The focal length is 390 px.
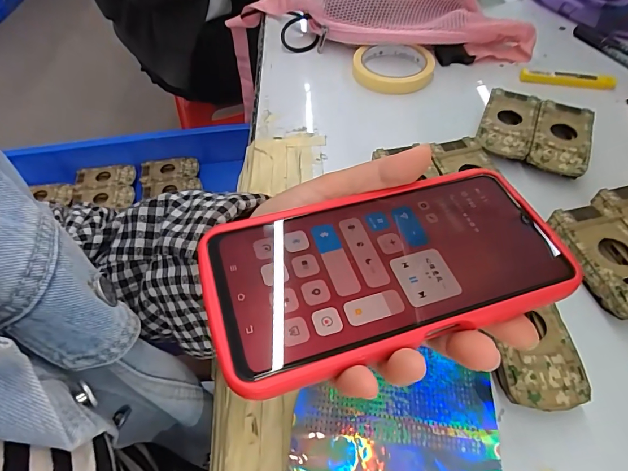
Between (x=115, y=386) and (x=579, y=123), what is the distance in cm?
46.0

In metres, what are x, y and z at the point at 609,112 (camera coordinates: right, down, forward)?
(0.330, -0.137, 0.436)

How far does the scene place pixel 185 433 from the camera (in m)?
0.30

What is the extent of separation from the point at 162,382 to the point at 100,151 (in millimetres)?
574

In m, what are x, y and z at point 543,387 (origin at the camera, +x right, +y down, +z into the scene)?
(0.140, 0.093, 0.238)

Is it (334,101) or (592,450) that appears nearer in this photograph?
(592,450)

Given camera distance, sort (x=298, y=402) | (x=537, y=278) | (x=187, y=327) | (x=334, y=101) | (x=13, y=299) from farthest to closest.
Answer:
(x=334, y=101)
(x=298, y=402)
(x=187, y=327)
(x=537, y=278)
(x=13, y=299)

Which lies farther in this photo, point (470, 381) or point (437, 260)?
point (470, 381)

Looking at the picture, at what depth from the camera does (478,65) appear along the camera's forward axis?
0.50 metres

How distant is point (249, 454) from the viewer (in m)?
0.24

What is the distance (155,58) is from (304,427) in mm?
847

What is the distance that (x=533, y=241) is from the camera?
192 mm

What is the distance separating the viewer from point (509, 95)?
0.42 meters

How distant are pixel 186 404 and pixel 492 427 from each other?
19.6 centimetres

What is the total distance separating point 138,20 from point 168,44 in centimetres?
6.5

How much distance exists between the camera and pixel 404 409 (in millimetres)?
246

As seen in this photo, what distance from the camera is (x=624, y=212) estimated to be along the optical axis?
0.32 m

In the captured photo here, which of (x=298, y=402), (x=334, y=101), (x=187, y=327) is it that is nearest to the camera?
(x=187, y=327)

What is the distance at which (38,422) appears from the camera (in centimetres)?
14.5

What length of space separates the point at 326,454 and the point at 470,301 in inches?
5.37

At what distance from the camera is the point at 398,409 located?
0.807 feet

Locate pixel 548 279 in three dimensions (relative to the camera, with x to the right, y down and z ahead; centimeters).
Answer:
(10.6, 2.0, 17.7)
